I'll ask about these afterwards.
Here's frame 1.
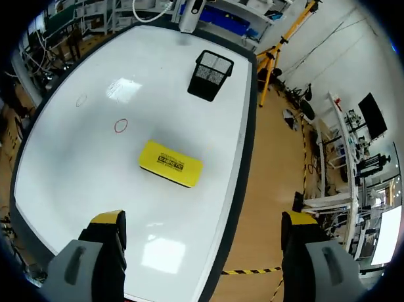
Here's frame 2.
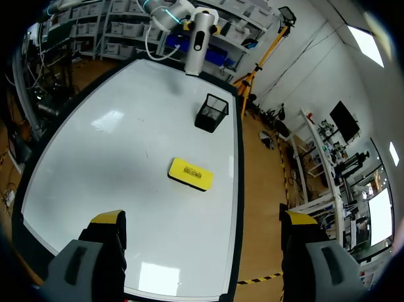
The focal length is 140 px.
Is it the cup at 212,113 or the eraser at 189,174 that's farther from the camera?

That's the cup.

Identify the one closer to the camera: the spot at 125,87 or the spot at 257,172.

The nearer one is the spot at 125,87.

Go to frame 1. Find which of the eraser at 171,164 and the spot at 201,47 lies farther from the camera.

That would be the spot at 201,47.

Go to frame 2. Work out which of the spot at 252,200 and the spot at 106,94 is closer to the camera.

That's the spot at 106,94.

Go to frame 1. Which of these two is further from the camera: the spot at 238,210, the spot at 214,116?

I think the spot at 214,116.

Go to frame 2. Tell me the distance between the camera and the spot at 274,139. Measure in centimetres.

228.9 cm from the camera.

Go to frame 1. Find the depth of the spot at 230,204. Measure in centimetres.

I'd say 26.4 cm.

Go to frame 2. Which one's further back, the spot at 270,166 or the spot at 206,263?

The spot at 270,166.

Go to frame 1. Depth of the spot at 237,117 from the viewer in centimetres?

It's 34.7 cm away.

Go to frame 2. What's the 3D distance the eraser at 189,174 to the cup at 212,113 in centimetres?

Around 19.9 cm.

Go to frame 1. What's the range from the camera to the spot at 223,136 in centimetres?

Somewhere near 31.3 cm.

